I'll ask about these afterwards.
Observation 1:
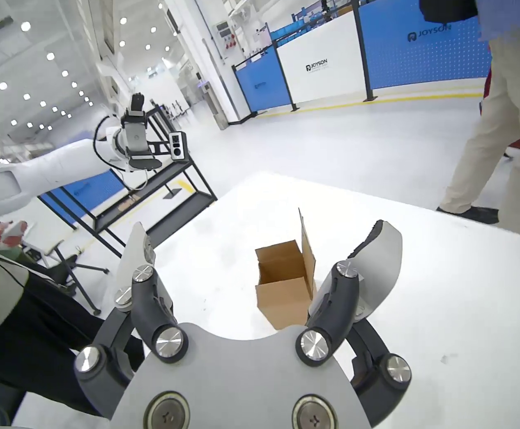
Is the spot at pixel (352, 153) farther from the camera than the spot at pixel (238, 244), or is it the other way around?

spot at pixel (352, 153)

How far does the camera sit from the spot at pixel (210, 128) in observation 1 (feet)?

16.2

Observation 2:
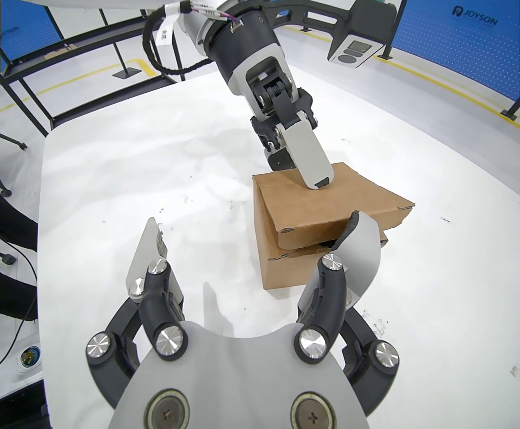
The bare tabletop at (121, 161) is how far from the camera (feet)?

1.0

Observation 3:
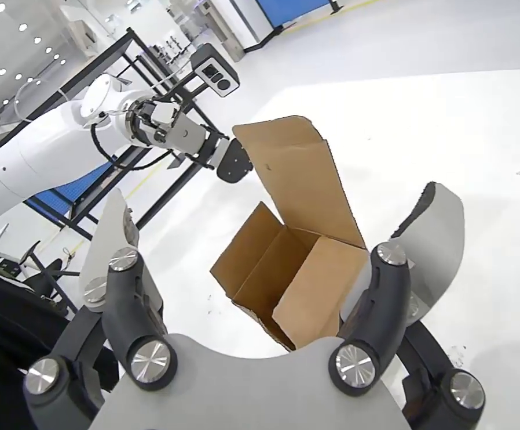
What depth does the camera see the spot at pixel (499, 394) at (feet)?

0.5

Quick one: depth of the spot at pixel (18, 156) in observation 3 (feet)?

1.3

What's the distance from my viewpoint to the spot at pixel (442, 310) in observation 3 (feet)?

0.7

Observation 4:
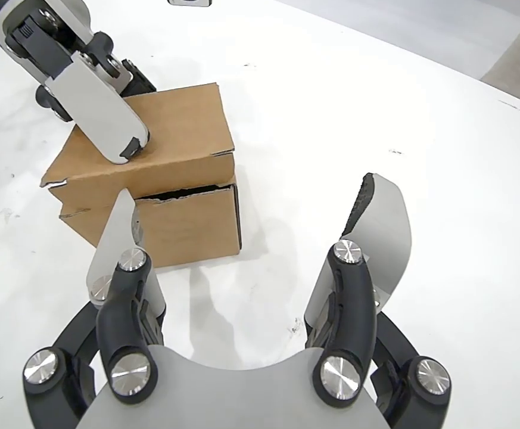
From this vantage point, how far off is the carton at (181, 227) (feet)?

0.5

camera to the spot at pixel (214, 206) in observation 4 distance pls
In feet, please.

0.5

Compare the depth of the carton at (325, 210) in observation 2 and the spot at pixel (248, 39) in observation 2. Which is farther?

spot at pixel (248, 39) in observation 2

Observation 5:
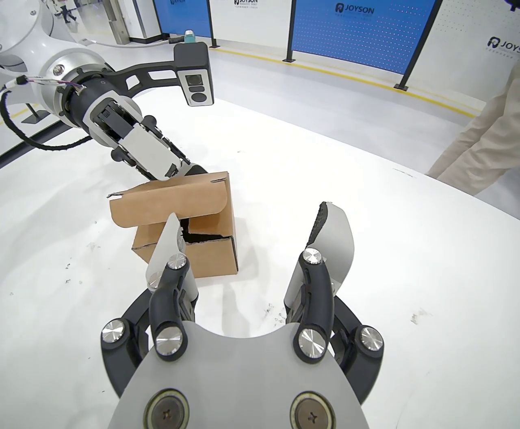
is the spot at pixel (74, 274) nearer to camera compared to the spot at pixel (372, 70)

yes

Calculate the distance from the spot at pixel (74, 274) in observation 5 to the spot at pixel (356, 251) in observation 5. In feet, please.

1.1

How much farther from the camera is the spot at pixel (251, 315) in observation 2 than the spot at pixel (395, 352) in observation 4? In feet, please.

0.3

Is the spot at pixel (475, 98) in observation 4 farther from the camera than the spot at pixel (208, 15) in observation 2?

yes

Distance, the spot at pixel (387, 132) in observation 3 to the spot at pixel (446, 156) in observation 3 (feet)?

0.3

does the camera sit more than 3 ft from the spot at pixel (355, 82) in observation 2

yes

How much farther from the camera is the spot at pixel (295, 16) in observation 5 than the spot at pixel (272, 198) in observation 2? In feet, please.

6.4

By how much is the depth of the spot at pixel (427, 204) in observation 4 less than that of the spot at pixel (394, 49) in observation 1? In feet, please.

5.9

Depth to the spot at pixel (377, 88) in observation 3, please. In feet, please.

1.4

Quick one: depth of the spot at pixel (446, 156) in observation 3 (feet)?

0.9

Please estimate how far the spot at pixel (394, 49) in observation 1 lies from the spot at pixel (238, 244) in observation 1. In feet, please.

9.5

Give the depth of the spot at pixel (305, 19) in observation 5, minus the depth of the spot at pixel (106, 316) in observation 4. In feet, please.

6.5

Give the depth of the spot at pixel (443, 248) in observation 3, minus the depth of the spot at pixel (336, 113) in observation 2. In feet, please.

-0.9

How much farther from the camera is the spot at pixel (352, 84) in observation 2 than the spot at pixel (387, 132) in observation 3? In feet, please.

4.6

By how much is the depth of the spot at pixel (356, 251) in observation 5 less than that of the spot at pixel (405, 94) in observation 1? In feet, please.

6.8

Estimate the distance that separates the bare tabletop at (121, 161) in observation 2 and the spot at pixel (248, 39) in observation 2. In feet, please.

0.9

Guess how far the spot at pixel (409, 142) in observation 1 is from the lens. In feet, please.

5.5

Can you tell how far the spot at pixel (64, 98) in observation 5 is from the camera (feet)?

0.6

